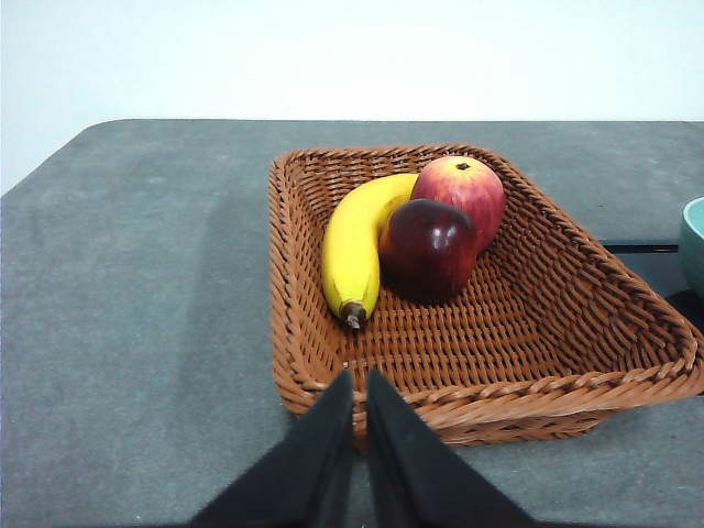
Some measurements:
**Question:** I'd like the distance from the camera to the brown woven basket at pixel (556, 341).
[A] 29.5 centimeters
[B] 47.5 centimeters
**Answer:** A

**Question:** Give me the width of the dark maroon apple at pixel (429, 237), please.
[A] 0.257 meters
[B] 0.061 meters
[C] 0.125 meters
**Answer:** B

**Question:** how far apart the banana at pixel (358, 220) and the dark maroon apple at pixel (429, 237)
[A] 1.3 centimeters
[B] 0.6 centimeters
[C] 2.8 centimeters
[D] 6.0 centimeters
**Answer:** D

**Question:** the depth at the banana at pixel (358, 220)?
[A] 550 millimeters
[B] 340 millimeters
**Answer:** B

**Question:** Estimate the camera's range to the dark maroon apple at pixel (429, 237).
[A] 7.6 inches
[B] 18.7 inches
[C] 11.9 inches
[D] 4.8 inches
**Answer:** C

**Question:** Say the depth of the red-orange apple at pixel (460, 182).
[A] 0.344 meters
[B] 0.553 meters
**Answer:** A

